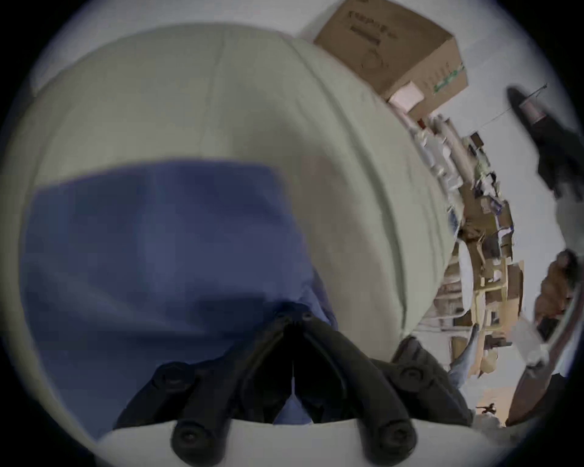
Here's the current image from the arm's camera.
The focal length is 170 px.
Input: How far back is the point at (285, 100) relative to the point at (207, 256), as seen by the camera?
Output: approximately 9.0 cm
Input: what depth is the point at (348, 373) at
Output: approximately 4.8 cm
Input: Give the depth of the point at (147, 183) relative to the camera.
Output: approximately 9.3 cm
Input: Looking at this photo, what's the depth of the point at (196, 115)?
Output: approximately 12.7 cm
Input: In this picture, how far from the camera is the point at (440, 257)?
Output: approximately 26.7 cm
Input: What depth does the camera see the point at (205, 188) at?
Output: approximately 11.2 cm
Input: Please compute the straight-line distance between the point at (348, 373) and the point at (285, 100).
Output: approximately 27.3 cm
